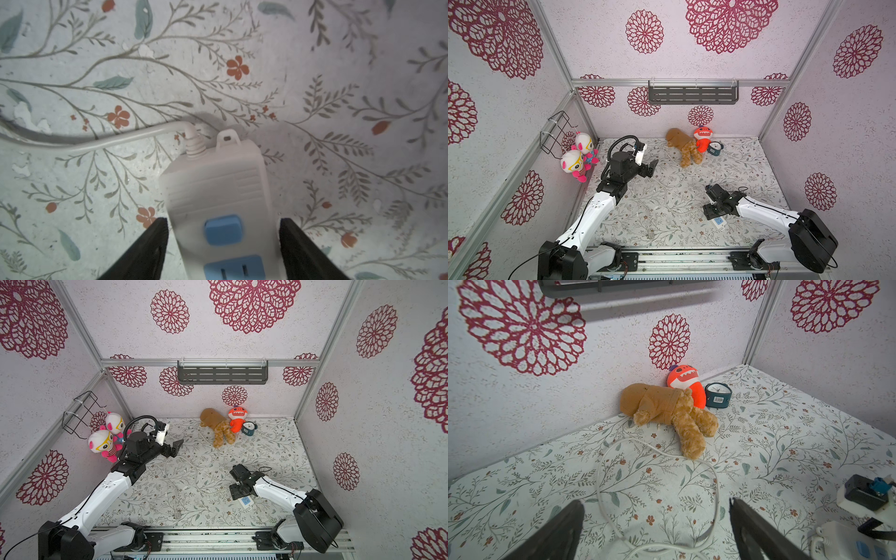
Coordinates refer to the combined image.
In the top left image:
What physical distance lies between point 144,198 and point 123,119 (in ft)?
0.19

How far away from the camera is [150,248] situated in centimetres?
7.4

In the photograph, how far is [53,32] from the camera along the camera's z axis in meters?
0.11

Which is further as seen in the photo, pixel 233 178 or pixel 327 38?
pixel 327 38

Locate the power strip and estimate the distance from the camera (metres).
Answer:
(216, 190), 0.082 metres

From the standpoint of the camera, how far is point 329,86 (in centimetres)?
10.7

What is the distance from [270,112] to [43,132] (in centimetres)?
16.9

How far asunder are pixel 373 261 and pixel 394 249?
0.02m

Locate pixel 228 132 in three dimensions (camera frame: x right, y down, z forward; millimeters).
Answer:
(3, -5, 109)

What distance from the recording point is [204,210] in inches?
3.28

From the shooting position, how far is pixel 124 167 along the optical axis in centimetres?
12.3

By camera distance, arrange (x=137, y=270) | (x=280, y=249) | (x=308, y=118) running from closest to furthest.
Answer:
(x=137, y=270), (x=280, y=249), (x=308, y=118)

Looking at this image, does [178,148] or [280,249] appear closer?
[280,249]

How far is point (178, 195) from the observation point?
8.3cm

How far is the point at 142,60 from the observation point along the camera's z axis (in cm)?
10.8

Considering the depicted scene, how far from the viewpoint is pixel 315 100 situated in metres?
0.11

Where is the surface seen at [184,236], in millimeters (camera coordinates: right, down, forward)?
(-21, 48, 86)

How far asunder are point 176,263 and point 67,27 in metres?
0.18
